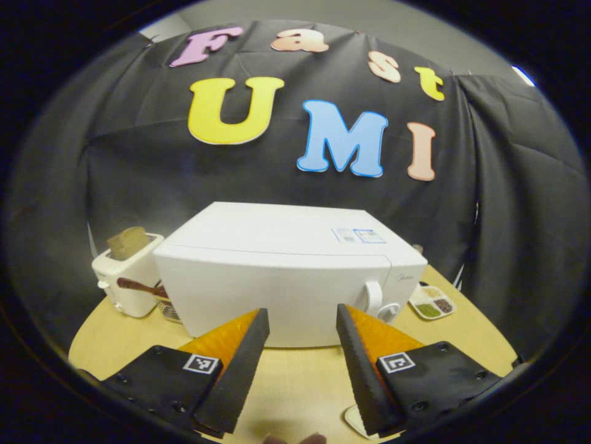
From the lens, point x=380, y=233 is about 38.7cm away.
The straight-line distance between the microwave at x=281, y=271 and point x=336, y=282 is 8.5cm.
The microwave at x=281, y=271 appears at a camera distance of 26.3cm.
Weighing point x=186, y=314 against point x=354, y=334 for camera distance, the nearer is point x=354, y=334.
The extra depth of point x=465, y=204 over point x=188, y=350 is 72.0cm.
The distance between the lens and point x=317, y=196 is 77.5cm.
In this image, the depth of point x=336, y=282 is roughly 27.6cm.
